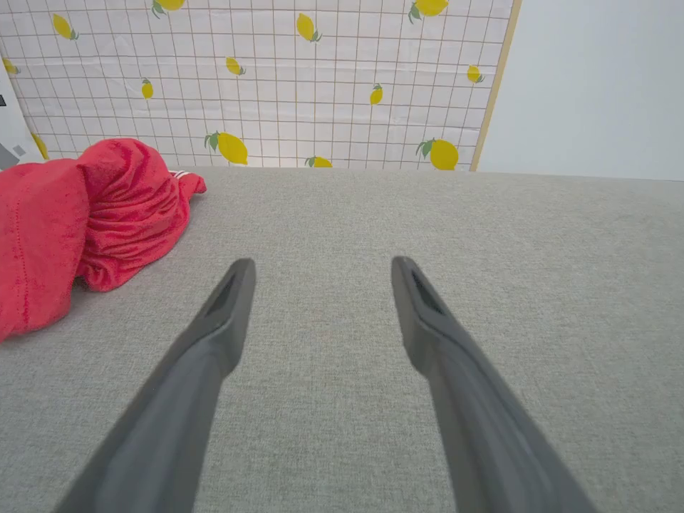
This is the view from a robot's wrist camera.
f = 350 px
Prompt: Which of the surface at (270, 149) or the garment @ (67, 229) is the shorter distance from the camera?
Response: the garment @ (67, 229)

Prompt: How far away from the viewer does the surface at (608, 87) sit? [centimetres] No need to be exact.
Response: 107 centimetres

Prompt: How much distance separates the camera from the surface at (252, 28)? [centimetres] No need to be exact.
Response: 77 centimetres

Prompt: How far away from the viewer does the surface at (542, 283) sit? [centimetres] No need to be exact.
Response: 28 centimetres

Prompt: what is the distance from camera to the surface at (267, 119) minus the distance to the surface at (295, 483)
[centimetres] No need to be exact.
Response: 72 centimetres

